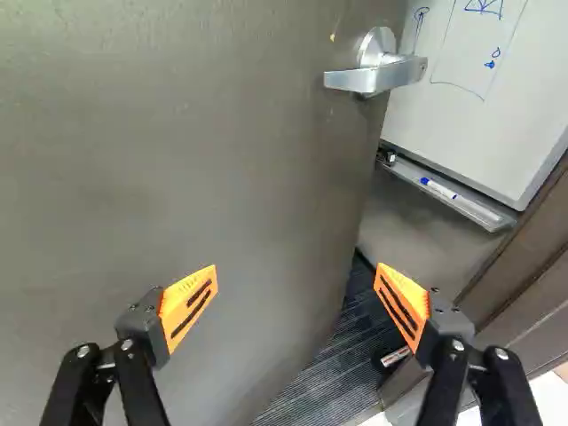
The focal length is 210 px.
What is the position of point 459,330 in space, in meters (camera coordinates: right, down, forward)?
(0.086, 0.056, 0.107)

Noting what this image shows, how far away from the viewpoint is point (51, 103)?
124 millimetres

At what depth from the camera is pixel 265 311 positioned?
0.433 meters

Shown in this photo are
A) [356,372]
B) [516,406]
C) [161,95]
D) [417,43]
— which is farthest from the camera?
[356,372]

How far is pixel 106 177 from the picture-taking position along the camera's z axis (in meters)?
0.160

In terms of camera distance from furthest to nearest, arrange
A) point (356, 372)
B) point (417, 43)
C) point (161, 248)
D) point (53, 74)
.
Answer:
point (356, 372), point (417, 43), point (161, 248), point (53, 74)

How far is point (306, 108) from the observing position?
25.9 centimetres

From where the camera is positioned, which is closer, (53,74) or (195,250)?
(53,74)

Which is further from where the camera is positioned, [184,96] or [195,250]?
[195,250]

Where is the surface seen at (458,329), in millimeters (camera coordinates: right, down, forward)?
(87, 56, 109)

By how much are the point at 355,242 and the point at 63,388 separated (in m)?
0.582

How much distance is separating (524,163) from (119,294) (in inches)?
31.27

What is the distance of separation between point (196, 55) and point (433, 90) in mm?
726

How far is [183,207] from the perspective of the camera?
213 mm

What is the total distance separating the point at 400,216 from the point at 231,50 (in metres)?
1.030

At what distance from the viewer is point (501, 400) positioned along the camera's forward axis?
0.083 metres

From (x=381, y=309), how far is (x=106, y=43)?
1243 millimetres

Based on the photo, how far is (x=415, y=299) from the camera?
132 mm

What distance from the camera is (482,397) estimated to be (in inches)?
3.93

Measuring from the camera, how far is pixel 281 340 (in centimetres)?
56.9

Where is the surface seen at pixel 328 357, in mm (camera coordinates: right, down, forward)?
(162, 592, 919)

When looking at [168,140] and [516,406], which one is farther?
[168,140]

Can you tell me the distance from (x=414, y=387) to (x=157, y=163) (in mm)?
772
